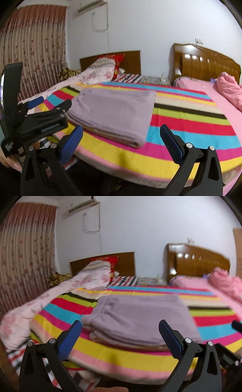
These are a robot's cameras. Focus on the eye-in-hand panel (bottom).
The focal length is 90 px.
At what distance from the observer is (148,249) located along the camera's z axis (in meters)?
1.463

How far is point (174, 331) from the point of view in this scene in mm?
79

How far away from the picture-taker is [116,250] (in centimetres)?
159.9

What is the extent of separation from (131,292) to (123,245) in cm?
132.5

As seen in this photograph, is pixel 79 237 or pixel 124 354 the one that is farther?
pixel 79 237

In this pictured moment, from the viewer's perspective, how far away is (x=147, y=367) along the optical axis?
15.2cm

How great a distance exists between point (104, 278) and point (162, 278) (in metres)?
1.008

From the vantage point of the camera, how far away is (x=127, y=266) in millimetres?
1650

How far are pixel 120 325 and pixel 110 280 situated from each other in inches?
46.07

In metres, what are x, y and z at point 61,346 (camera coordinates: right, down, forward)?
(-0.050, 0.043, 0.058)

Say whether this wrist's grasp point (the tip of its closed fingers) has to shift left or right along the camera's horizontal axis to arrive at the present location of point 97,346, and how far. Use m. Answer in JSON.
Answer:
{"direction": "left", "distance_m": 0.061}

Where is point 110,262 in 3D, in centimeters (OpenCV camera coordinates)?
(-16.5, -55.4, 151.4)

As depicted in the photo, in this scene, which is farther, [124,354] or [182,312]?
[182,312]

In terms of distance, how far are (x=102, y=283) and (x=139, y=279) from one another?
28.19 inches

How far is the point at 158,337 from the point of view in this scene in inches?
7.00

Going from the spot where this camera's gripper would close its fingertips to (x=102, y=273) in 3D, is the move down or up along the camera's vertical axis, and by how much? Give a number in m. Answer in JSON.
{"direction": "up", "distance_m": 0.332}

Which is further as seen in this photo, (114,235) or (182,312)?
(114,235)

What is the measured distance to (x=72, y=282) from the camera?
1.372 m

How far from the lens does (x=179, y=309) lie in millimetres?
257

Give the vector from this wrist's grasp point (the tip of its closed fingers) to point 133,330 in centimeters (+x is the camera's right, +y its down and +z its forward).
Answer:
(3.2, 5.1, 8.2)

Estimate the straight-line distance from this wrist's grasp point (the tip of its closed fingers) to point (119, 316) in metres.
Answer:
0.130

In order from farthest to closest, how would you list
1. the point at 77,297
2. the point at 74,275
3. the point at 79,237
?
the point at 74,275
the point at 79,237
the point at 77,297

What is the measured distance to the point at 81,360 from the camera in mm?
172

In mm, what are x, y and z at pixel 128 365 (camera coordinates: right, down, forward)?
(18, 156, 164)

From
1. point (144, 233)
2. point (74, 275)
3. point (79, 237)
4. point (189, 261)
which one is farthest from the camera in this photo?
point (74, 275)

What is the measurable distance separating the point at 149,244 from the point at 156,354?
1.680 metres

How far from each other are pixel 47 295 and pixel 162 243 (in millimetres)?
1944
